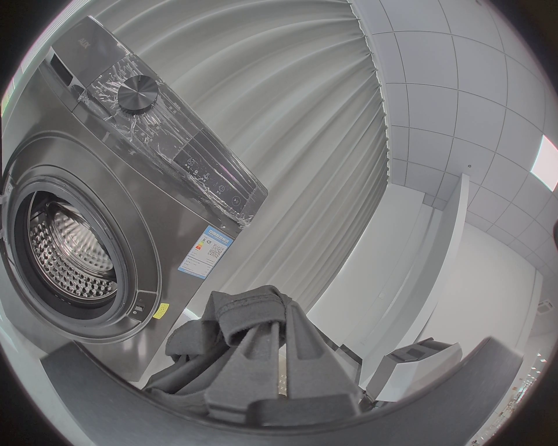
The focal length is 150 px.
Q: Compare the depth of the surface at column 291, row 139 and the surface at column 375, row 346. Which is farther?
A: surface at column 375, row 346
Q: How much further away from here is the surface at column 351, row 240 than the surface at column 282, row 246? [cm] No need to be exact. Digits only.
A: 93
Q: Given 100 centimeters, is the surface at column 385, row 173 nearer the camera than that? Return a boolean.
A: false
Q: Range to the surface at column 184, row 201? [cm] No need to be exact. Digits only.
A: 22
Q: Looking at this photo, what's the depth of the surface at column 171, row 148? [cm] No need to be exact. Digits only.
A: 18
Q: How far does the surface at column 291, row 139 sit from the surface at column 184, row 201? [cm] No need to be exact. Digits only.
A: 79
